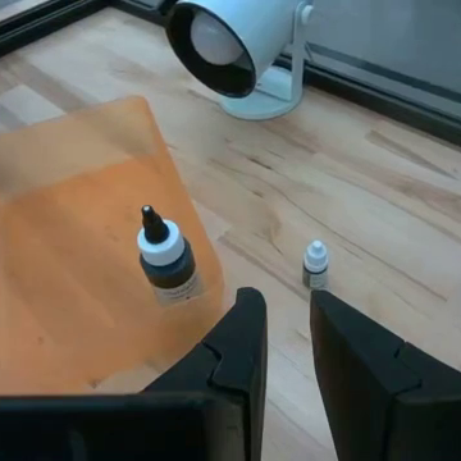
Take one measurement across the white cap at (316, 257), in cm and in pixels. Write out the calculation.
Physical size ≈ 2.5 cm
Opposite edges: (316, 240), (316, 272)
Size in pixels = 272 - 240 = 32 px
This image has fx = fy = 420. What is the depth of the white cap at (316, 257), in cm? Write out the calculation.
Depth = focal length × physical size / size in pixels = 420 × 2.5 / 32 = 32.8 cm
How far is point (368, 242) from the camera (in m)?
0.37
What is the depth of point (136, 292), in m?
0.35
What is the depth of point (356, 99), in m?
0.49
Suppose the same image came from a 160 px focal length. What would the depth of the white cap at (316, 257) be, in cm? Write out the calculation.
Depth = focal length × physical size / size in pixels = 160 × 2.5 / 32 = 12.5 cm
